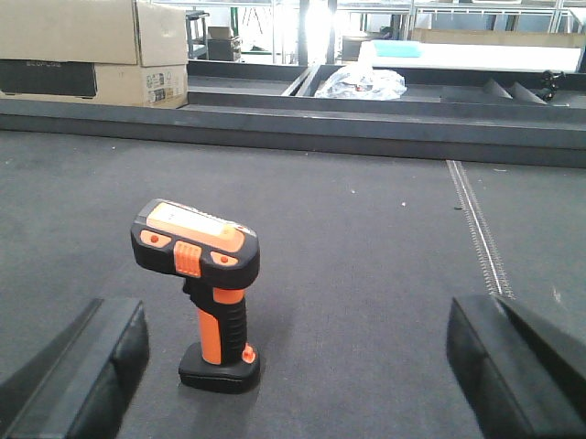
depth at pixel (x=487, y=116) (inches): 45.1
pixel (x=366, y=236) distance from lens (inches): 27.3
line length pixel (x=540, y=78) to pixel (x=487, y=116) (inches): 31.8
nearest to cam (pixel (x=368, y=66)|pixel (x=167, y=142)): pixel (x=167, y=142)
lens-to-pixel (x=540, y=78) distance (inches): 69.1
